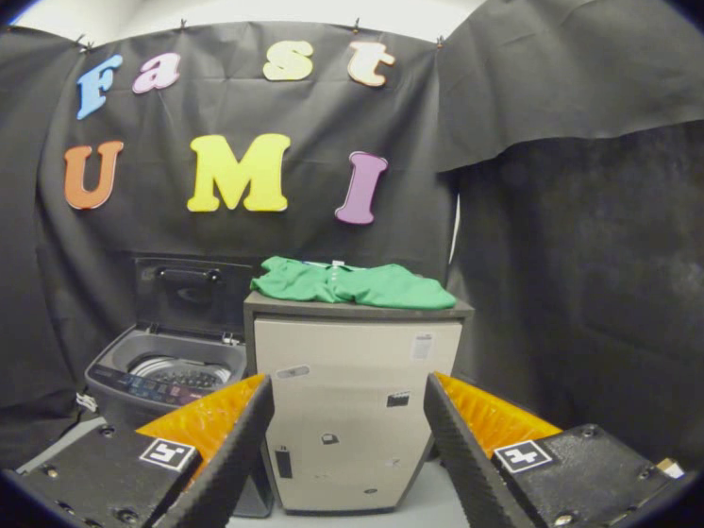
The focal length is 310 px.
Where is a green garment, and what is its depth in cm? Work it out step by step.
Location: (355, 283)
Endpoints: (256, 277), (444, 289)
Size in the image = √((444 - 256)² + (289 - 277)²) = 188 px
Actual size ≈ 34.2 cm
Depth = focal length · actual size / size in the image = 310 · 34.2 / 188 = 56.4 cm
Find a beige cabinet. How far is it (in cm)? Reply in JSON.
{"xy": [352, 407], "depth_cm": 52.7}
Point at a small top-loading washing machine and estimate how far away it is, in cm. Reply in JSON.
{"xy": [168, 376], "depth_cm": 64.6}
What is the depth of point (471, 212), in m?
0.954
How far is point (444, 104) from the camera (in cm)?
93.0
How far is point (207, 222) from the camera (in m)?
0.978
